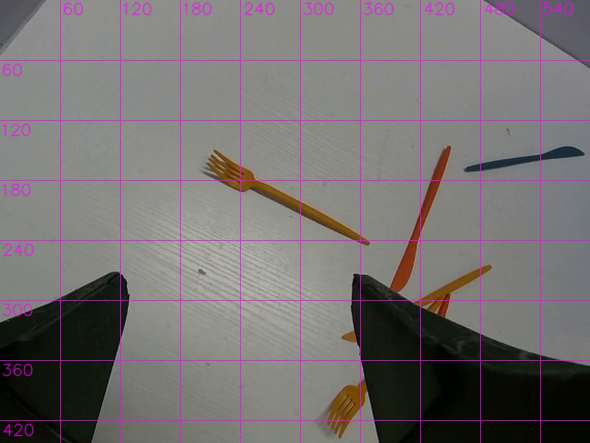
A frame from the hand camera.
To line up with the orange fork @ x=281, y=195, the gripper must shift right.
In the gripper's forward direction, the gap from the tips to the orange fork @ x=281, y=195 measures 0.197 metres.
